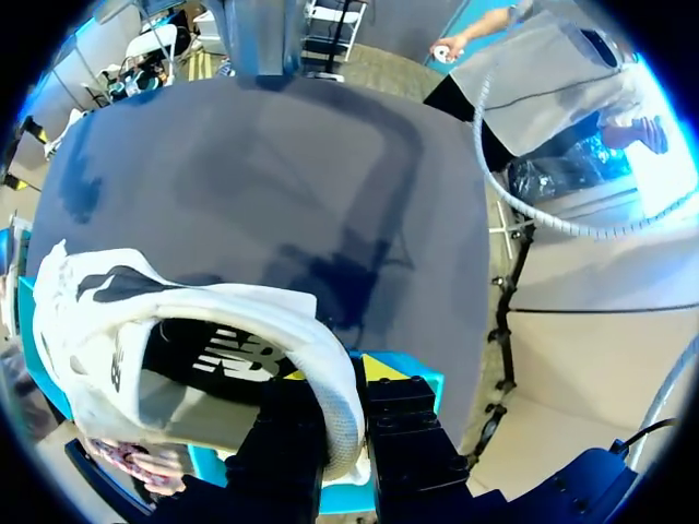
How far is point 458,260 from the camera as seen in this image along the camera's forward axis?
0.477 metres

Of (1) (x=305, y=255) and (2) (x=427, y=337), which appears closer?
(1) (x=305, y=255)

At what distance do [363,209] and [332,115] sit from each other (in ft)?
0.814

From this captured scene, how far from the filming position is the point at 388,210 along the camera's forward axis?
1.483 feet

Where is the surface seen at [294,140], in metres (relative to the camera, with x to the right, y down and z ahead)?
(-0.112, -0.268, 0.427)

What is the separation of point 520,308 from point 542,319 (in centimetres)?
20.8

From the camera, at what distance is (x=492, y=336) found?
1.369m

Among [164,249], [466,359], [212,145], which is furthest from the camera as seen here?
[466,359]

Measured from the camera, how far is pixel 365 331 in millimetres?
417

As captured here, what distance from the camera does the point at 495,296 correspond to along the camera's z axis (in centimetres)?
142.3

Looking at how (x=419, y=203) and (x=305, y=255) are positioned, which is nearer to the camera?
(x=305, y=255)

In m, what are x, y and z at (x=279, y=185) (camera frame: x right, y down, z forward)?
(-0.132, -0.158, 0.411)

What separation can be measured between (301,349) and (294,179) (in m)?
0.405

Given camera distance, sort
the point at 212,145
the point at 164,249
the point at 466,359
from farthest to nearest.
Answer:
the point at 466,359 → the point at 212,145 → the point at 164,249

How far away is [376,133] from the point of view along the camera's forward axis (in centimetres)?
46.9

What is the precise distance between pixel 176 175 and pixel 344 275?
42.2cm

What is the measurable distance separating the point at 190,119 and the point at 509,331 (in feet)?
6.390

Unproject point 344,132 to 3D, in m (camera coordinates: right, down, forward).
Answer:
(-0.007, -0.300, 0.452)

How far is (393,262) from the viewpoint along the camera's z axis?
0.443 metres

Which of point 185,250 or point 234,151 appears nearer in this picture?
point 185,250

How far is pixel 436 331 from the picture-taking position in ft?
1.471

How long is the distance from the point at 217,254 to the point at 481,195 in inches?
24.80

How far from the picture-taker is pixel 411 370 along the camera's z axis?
1.009ft
